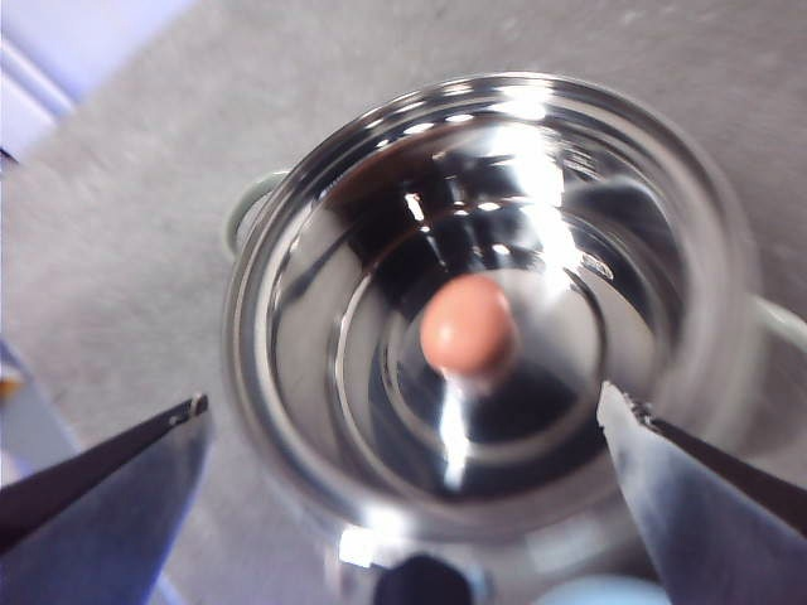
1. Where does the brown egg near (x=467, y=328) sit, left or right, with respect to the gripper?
Should be right.
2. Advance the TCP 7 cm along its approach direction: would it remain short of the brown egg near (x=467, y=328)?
Yes
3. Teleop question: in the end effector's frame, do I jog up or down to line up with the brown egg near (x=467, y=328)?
It's down.
